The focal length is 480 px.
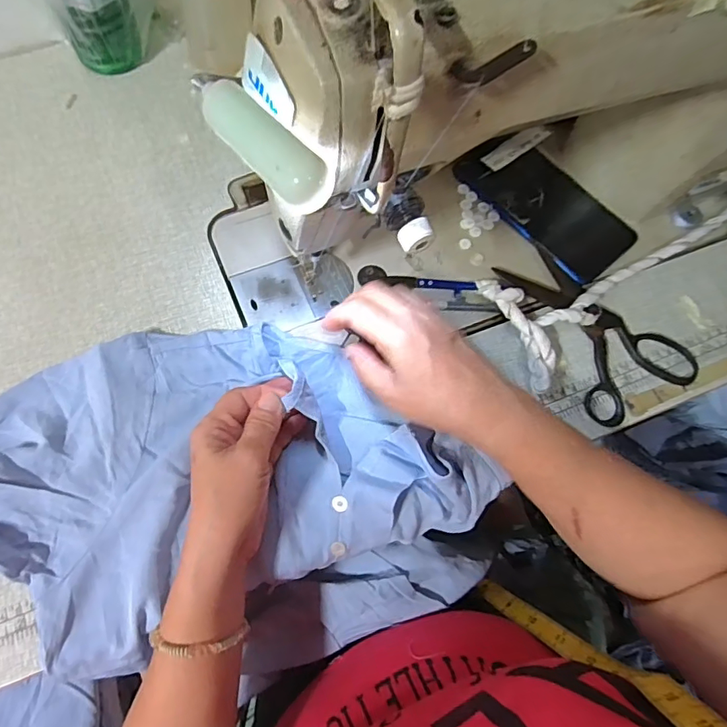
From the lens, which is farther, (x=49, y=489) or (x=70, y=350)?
(x=70, y=350)

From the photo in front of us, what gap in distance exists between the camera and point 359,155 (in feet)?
0.782

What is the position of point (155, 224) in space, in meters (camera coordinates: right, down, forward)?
(-0.183, -0.120, 0.407)

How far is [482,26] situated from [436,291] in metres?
0.210

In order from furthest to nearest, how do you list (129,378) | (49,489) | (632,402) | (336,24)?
(632,402) > (129,378) > (49,489) > (336,24)

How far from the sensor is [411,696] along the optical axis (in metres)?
0.304

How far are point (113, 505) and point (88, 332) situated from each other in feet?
0.464

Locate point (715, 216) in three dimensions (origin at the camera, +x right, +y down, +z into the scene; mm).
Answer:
(300, -124, 488)

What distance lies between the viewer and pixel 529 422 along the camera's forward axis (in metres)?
0.321

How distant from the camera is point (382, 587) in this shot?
1.227 ft

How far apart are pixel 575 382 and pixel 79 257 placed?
0.417 metres

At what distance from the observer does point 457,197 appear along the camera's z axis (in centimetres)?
46.1

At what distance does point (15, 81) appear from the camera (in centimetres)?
43.6

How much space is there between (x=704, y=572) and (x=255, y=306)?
1.157 ft

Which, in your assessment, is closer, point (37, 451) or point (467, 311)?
point (37, 451)

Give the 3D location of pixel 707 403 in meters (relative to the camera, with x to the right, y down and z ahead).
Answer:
(0.310, 0.041, 0.499)

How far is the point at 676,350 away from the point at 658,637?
0.224 metres

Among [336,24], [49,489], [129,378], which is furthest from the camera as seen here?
[129,378]

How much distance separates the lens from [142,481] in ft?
1.039

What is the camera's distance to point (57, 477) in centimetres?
30.9

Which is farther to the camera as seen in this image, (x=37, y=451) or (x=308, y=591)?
(x=308, y=591)

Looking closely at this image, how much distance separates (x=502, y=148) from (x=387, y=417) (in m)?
0.274

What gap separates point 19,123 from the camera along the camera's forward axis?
419 millimetres
